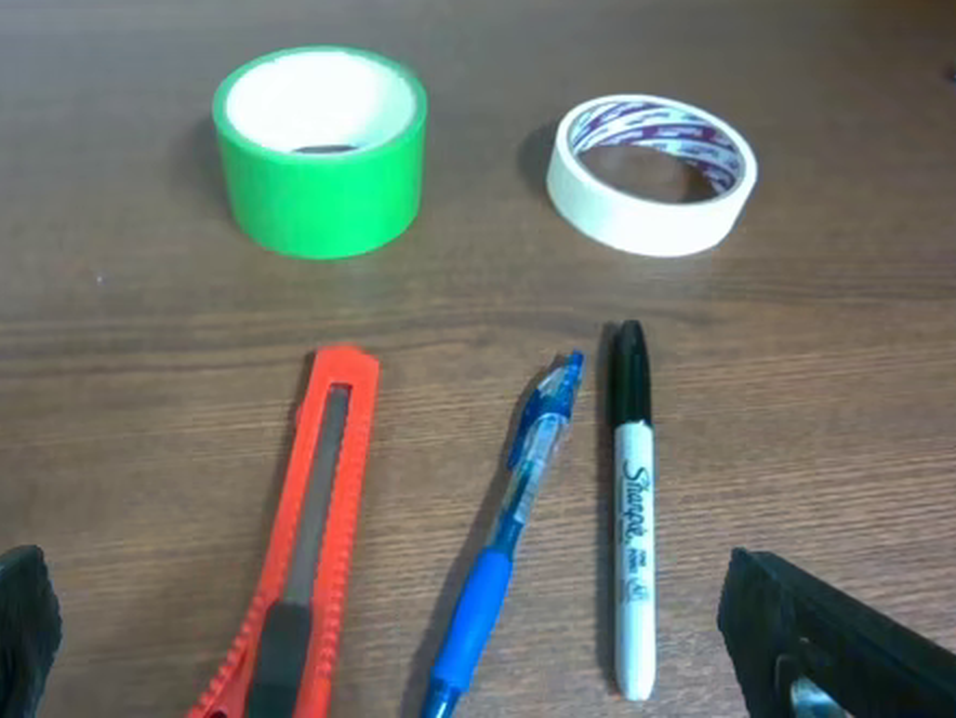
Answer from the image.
Is the green tape roll within a radius of 0.1m around the gripper fingertips? Write 1 for yes and 0 for no.
0
